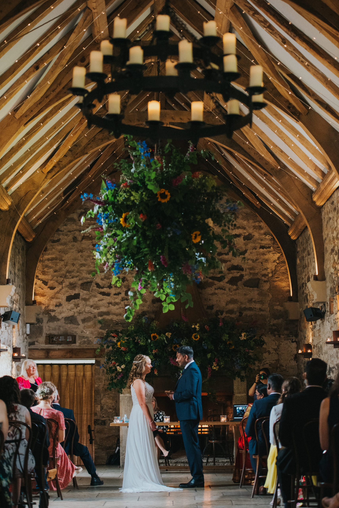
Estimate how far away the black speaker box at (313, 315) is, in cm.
804.7
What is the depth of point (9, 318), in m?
8.094
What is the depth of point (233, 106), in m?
3.289
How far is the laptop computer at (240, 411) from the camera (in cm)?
775.8
